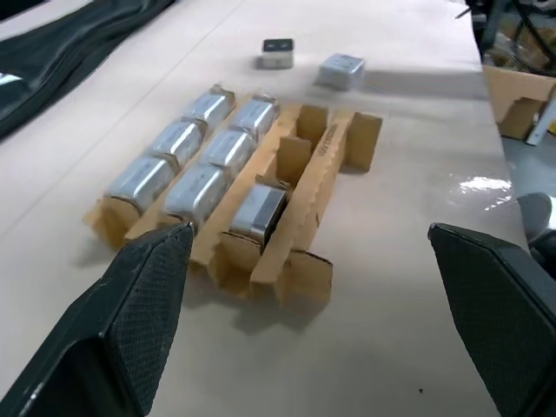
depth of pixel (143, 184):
23 centimetres
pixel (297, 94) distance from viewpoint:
39 centimetres
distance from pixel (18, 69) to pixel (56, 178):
20 centimetres
